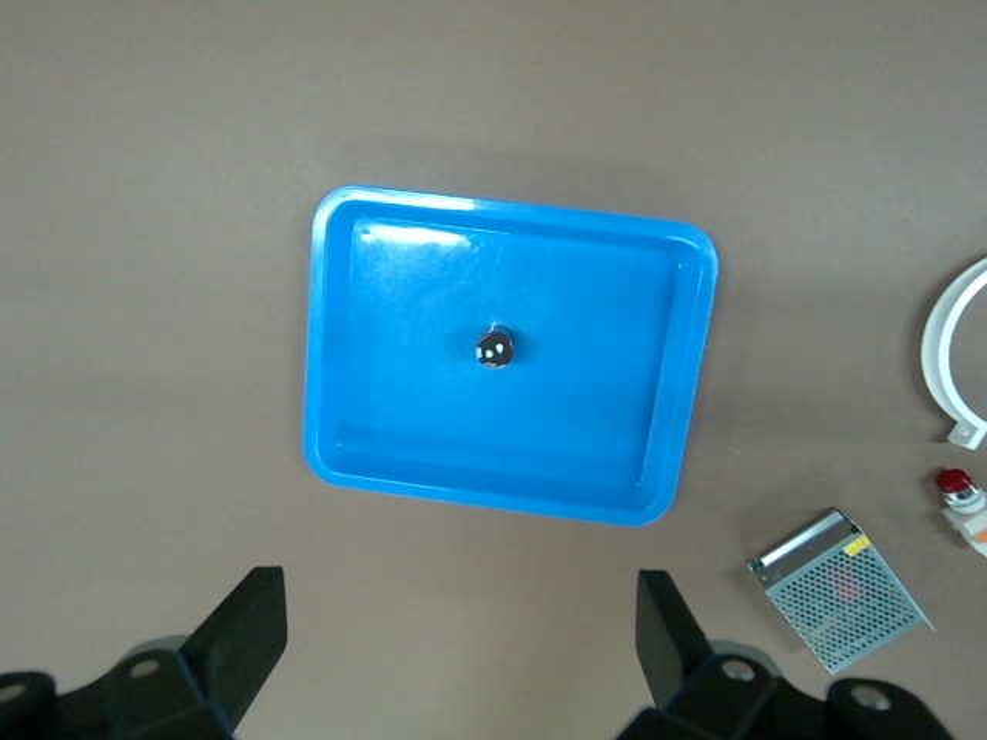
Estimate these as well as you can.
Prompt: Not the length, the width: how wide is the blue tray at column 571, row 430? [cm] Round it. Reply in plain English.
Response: From the image, the width of the blue tray at column 571, row 430 is estimated at 33 centimeters.

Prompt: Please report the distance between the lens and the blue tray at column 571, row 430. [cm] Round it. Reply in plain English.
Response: Measured from the camera, the blue tray at column 571, row 430 is 55 centimeters away.

